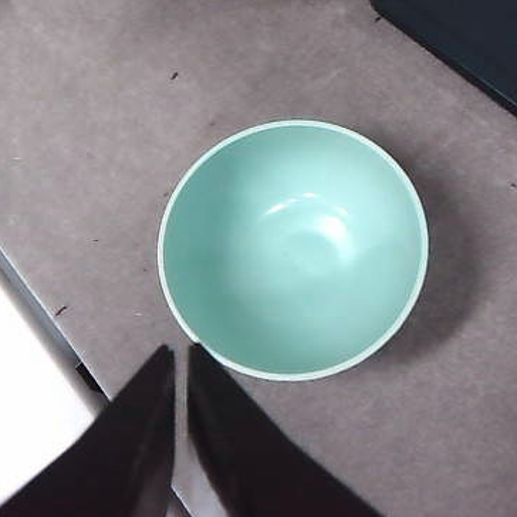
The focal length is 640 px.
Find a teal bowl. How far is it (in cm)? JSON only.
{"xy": [294, 242], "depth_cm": 33.0}
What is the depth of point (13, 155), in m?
0.414
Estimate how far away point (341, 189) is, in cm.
31.5
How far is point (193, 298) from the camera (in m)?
0.296
